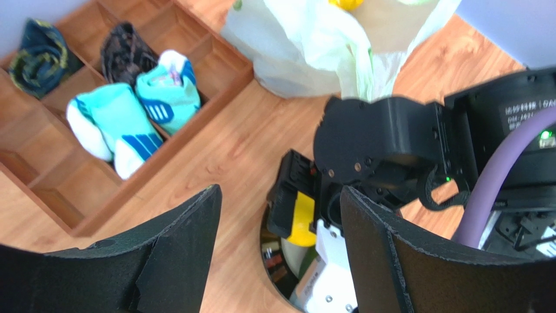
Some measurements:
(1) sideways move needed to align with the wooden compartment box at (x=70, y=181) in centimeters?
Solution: 31.1 to the left
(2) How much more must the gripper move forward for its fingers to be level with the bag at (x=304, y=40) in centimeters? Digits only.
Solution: 19.0
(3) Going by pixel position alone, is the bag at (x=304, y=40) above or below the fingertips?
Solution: above
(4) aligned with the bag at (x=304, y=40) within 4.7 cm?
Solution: yes
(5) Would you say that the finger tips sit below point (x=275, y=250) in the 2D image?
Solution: no
